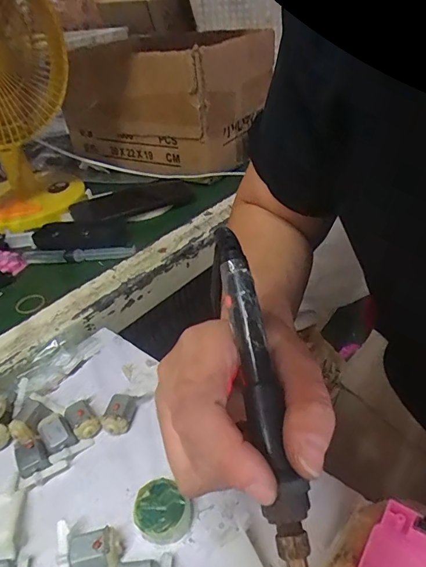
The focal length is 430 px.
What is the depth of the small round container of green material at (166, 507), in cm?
26.0
